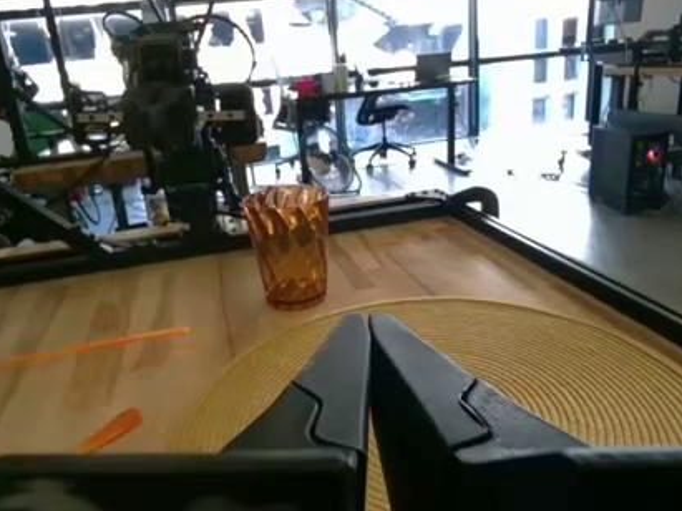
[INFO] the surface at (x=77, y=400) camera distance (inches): 16.9
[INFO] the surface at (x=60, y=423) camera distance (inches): 15.9
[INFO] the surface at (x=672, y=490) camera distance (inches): 1.4
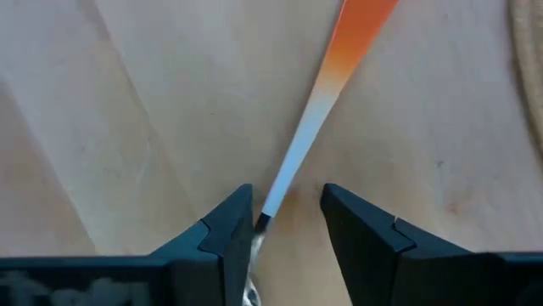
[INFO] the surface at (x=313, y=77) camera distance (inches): 3.7
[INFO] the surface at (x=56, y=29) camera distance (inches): 3.6
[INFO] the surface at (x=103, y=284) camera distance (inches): 1.3
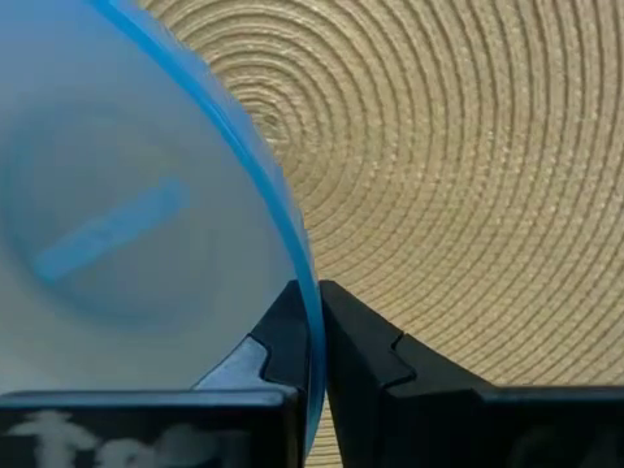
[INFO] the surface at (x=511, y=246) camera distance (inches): 6.3
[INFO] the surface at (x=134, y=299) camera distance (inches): 5.2
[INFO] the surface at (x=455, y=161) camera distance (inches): 6.0
